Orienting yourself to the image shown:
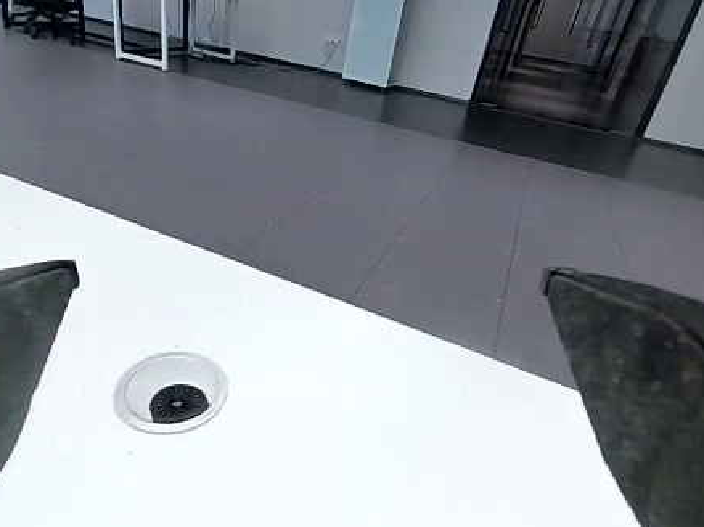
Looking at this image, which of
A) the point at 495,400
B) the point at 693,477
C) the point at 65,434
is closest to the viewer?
the point at 693,477

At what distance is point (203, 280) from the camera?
35.3cm

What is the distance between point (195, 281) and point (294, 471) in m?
0.168

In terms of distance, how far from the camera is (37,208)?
0.402 metres

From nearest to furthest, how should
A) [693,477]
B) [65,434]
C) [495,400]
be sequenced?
[693,477] → [65,434] → [495,400]

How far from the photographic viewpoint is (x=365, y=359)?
311 millimetres

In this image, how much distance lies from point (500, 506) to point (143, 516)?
0.161 meters

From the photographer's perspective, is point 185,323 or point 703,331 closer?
point 703,331

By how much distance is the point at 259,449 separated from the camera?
23.9cm

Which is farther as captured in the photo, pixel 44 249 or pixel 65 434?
pixel 44 249

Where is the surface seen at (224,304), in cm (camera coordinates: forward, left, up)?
(33.1, 8.8, -2.8)

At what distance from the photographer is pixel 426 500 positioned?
0.236 m

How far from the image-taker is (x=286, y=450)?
242 mm

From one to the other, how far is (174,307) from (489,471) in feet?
0.693

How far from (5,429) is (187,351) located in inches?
8.46

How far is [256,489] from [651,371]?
193mm

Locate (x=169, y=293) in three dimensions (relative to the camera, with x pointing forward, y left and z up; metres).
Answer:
(0.331, 0.127, -0.021)

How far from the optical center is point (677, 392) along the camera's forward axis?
0.068 meters

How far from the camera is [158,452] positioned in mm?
226

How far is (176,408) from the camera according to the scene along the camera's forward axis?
0.249 metres

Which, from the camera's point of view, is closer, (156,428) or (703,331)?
(703,331)

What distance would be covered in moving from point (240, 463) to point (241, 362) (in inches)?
2.65

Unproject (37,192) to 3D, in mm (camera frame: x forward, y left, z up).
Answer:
(429, 290, 66)
